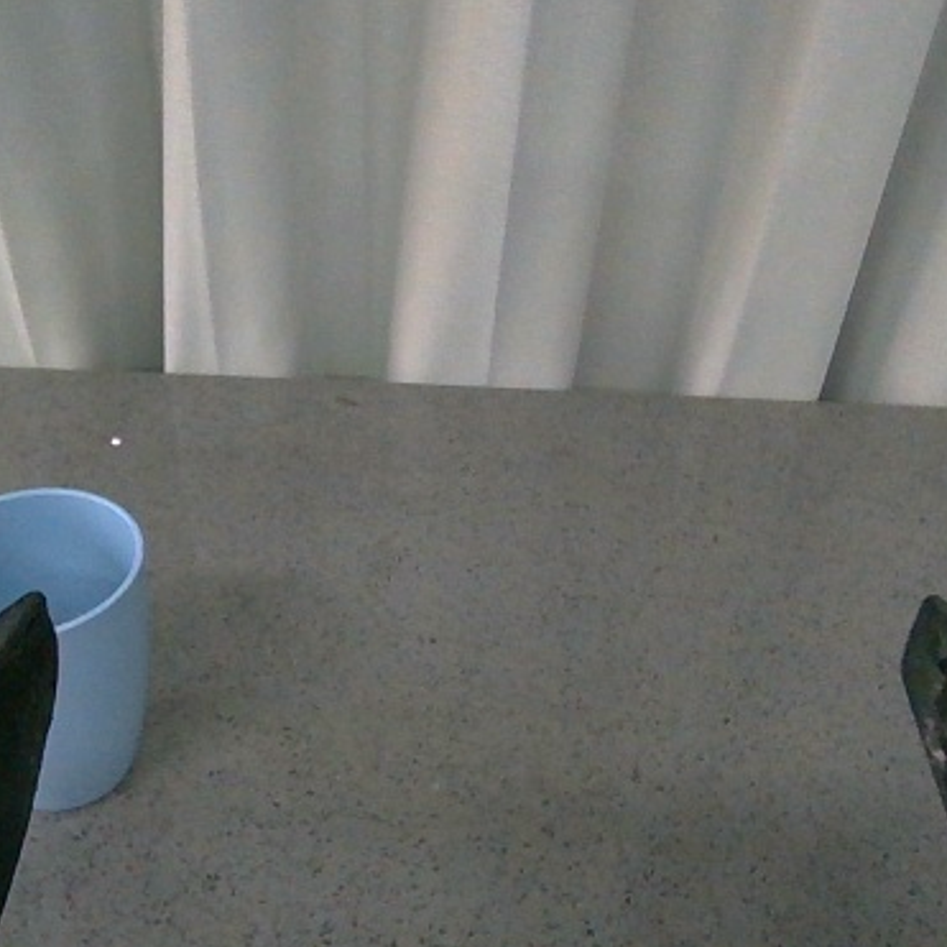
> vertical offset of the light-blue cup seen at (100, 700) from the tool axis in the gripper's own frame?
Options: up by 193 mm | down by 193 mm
down by 193 mm
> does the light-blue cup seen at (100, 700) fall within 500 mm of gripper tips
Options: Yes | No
Yes
